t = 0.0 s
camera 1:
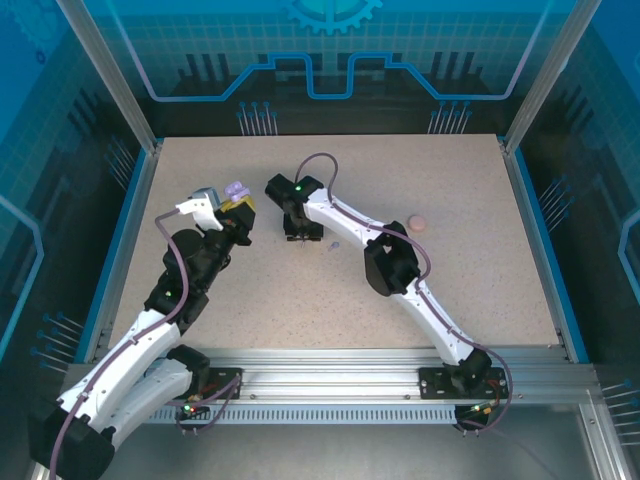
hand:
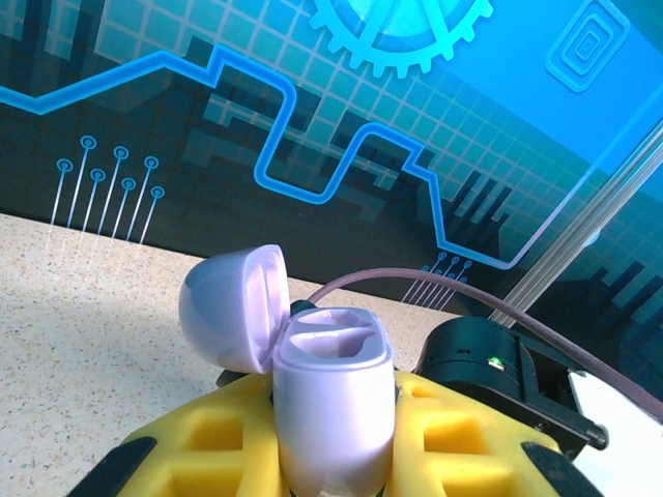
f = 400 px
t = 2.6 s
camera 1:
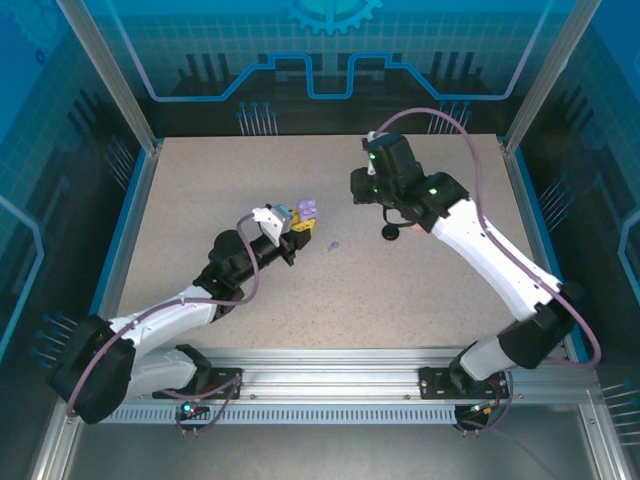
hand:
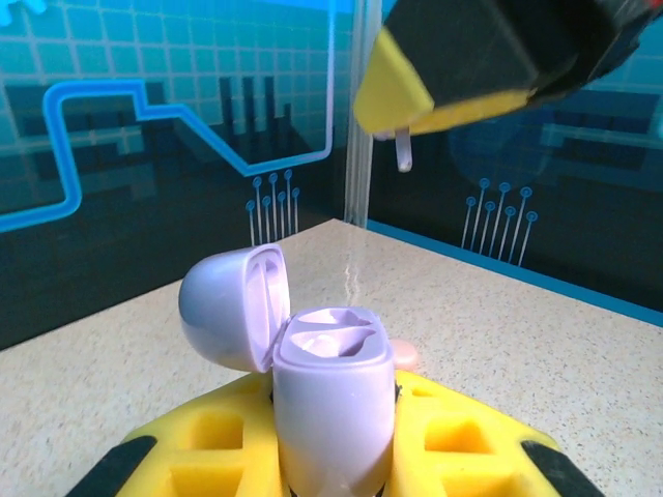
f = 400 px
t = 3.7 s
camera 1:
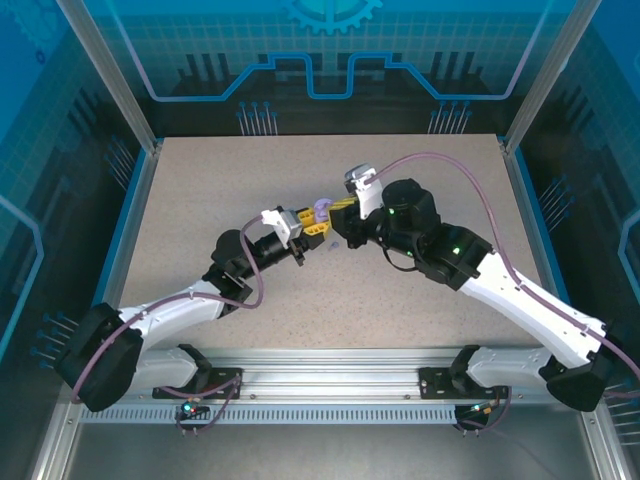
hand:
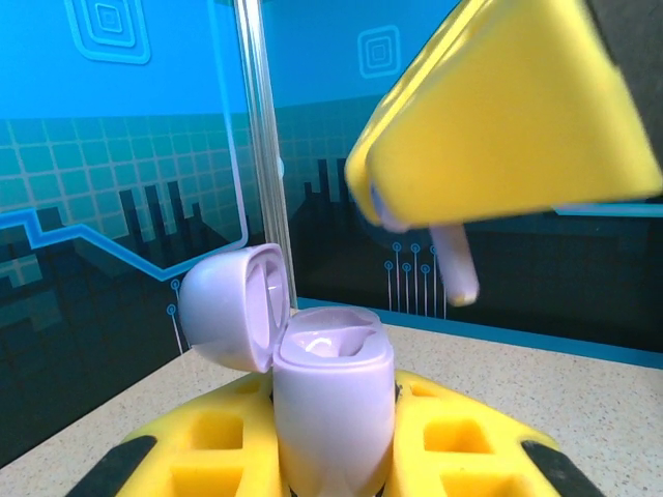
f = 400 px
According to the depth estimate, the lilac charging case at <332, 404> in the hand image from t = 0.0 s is 2.5 inches from the camera.
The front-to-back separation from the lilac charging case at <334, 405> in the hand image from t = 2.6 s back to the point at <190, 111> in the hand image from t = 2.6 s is 20.4 inches.
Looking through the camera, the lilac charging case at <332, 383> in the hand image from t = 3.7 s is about 2.3 inches away.
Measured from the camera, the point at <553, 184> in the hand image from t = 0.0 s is 30.1 inches away.
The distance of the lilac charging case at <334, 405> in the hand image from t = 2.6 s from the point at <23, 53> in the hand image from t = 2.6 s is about 21.1 inches.
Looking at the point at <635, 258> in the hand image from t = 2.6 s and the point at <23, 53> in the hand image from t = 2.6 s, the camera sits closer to the point at <23, 53> in the hand image from t = 2.6 s.
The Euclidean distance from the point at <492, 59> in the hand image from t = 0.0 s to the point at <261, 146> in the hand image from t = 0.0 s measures 14.2 inches.
